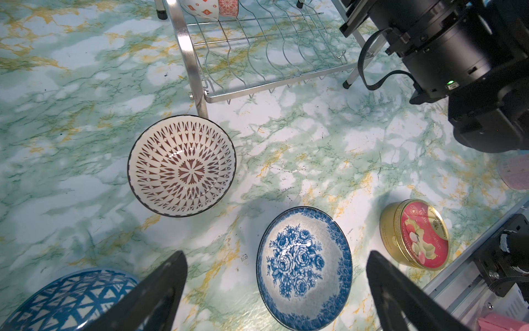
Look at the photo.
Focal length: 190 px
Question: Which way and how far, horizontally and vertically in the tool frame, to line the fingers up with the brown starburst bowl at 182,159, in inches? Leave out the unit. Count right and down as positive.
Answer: -4.9, 1.3

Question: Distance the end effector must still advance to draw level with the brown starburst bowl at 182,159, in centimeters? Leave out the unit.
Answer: 16.5

